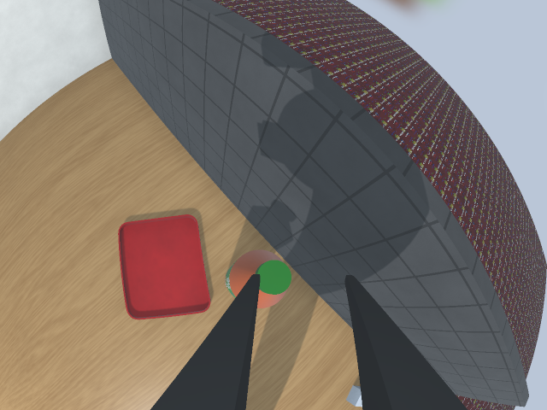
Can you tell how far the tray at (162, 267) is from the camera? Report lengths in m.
0.347
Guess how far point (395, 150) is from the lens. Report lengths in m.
0.134
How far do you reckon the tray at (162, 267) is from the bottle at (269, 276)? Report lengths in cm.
24.5
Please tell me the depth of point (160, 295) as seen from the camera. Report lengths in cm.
33.0
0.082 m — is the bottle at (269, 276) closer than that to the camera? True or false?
false
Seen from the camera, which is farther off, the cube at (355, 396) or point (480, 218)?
point (480, 218)
